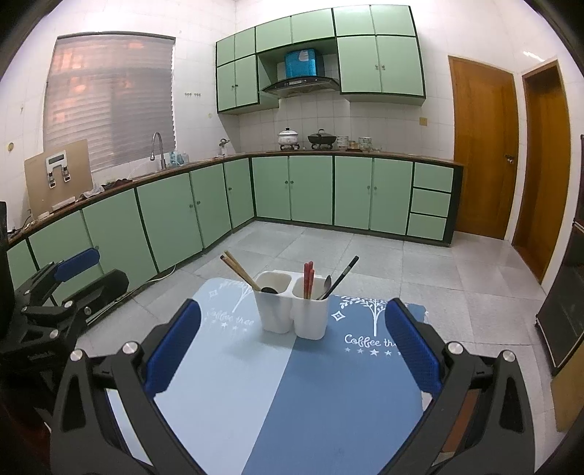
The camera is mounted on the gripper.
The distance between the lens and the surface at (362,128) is 217.5 centimeters.
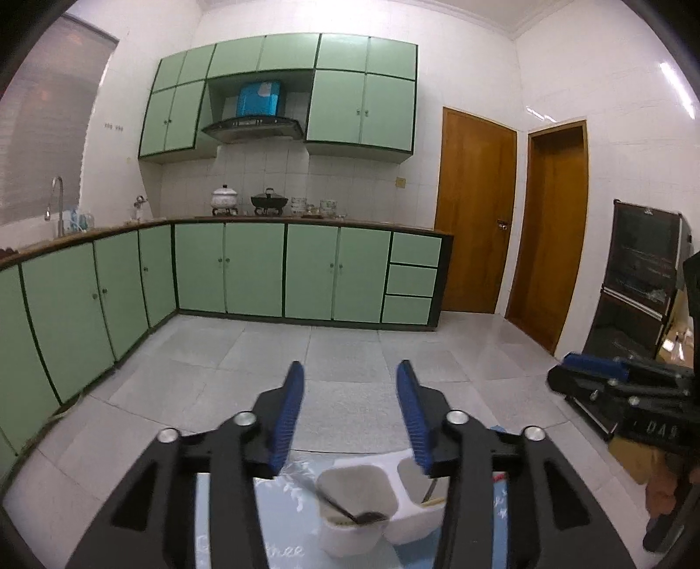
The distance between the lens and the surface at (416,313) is 202.0 centimeters.
